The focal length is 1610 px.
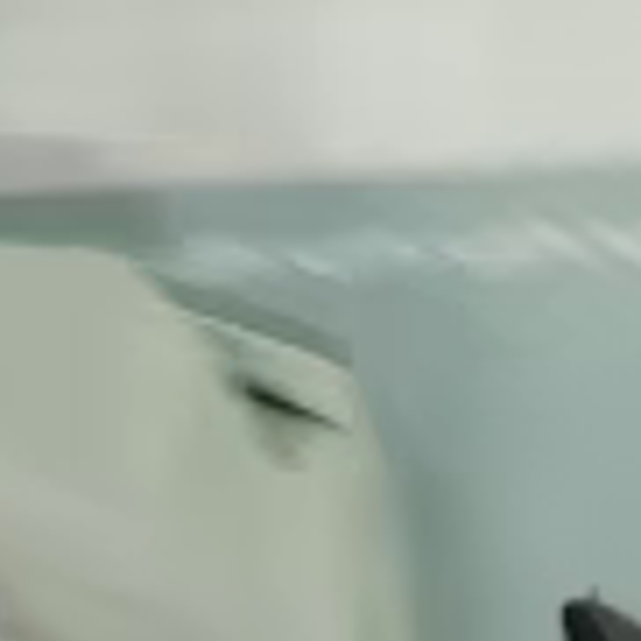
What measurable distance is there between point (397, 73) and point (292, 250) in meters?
0.048

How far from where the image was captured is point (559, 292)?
365 millimetres

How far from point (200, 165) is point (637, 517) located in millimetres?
130

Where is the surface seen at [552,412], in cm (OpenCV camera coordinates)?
(5.2, 2.1, 36.7)

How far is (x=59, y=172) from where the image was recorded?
39.6cm

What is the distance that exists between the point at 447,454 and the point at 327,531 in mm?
34

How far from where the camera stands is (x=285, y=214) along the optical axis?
15.02 inches

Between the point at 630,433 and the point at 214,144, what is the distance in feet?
0.387

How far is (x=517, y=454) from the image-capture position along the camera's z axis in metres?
0.369

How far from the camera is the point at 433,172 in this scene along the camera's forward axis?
0.371 m

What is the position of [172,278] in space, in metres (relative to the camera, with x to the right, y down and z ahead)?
(-0.036, -0.010, 0.390)

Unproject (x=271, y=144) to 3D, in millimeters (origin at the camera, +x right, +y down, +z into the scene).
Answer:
(-12, -42, 381)

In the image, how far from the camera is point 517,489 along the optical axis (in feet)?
1.210

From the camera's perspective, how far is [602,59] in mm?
359

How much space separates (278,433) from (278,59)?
88mm

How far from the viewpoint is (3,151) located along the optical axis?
0.400 m

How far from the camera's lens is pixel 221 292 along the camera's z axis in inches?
15.22

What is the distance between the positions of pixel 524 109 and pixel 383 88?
3.3 centimetres
